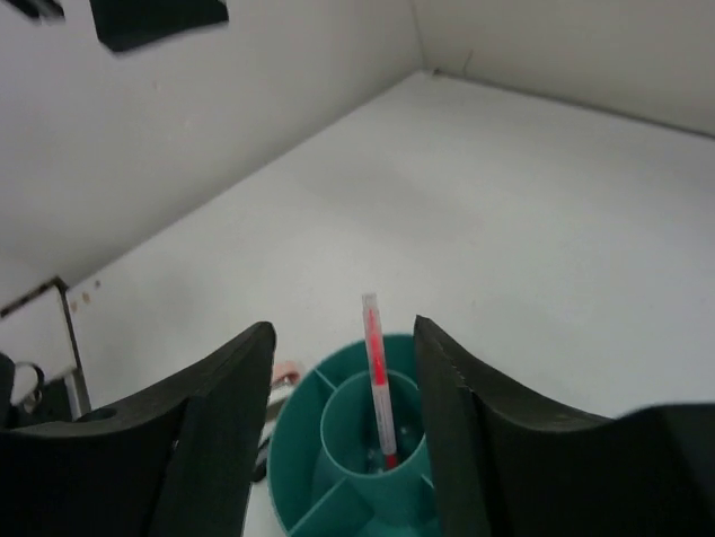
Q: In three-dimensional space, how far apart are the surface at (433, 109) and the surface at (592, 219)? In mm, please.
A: approximately 336 millimetres
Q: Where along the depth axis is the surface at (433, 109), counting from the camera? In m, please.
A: approximately 0.692 metres
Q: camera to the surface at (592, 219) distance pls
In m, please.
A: approximately 0.447 metres
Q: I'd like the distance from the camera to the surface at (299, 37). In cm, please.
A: approximately 70.1 centimetres
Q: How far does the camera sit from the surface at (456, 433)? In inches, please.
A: approximately 2.9 inches
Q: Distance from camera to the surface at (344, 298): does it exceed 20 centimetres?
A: yes
